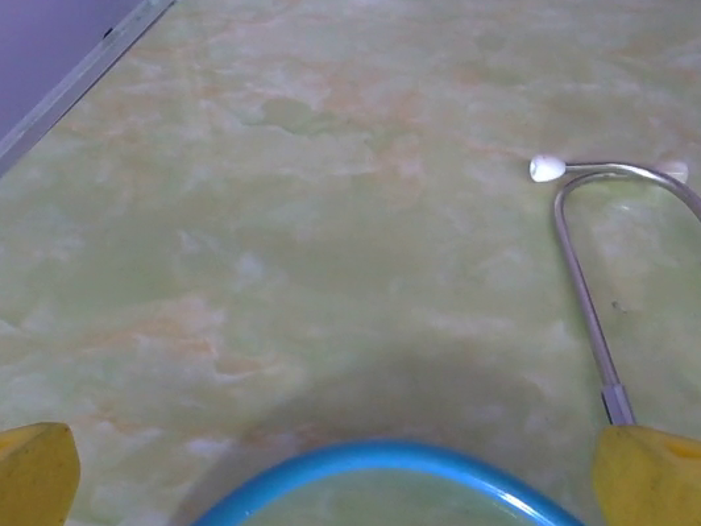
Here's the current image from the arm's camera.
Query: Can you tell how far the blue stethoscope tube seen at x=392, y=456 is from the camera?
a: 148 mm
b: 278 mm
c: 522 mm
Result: a: 148 mm
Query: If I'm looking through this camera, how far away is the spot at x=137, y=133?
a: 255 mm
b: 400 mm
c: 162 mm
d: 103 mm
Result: a: 255 mm
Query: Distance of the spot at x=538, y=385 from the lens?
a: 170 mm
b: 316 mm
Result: a: 170 mm
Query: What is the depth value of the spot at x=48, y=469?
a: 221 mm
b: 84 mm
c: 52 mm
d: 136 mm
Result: b: 84 mm
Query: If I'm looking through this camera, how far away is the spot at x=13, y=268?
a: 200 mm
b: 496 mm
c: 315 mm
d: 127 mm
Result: a: 200 mm
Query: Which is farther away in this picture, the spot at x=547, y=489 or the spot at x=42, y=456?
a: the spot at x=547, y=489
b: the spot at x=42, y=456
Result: a: the spot at x=547, y=489
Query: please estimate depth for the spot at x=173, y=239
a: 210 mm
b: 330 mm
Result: a: 210 mm
